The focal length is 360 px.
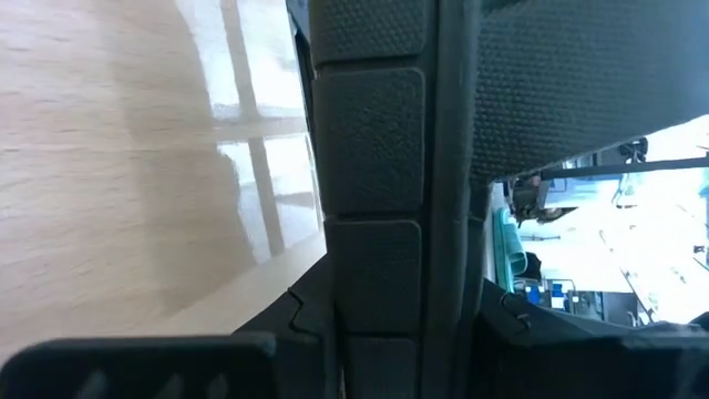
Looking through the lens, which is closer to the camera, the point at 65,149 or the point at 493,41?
the point at 493,41

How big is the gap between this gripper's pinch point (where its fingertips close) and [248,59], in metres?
0.095

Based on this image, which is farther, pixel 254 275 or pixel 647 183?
pixel 647 183

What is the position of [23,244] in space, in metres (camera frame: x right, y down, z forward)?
(-0.067, 0.008, 0.072)

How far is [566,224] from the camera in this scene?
3494mm

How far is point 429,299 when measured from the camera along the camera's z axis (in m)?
0.066

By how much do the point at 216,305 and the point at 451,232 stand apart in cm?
8.6

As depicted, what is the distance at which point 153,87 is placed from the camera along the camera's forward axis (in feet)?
0.328

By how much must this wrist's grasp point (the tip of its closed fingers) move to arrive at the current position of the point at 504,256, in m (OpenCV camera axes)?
(0.339, 0.109, 0.736)

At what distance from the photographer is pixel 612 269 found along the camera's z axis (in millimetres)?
3255

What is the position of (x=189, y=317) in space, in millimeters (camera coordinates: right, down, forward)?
(-50, 34, 106)

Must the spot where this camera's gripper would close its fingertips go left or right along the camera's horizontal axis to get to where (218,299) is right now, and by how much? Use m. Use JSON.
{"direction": "left", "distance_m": 0.055}

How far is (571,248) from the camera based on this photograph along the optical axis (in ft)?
11.224

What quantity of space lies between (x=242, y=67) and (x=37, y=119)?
7.2 cm

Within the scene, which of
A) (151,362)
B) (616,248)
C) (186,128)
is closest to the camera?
(151,362)

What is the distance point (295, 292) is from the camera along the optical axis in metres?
0.075

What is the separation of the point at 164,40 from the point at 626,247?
409.0cm

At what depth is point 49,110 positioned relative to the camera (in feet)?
0.252

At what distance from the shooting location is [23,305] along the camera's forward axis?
0.233ft

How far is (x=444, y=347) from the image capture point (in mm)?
68

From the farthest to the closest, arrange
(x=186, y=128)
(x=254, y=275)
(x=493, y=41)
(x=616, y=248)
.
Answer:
1. (x=616, y=248)
2. (x=254, y=275)
3. (x=186, y=128)
4. (x=493, y=41)

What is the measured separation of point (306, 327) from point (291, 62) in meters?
0.136

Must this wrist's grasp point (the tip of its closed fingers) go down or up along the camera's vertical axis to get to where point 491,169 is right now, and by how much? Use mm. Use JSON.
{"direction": "up", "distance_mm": 25}

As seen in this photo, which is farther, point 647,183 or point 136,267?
point 647,183

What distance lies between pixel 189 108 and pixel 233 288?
6.1 cm

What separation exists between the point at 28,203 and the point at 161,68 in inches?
1.98

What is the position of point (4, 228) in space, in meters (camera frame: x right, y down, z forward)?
(-0.069, 0.005, 0.069)
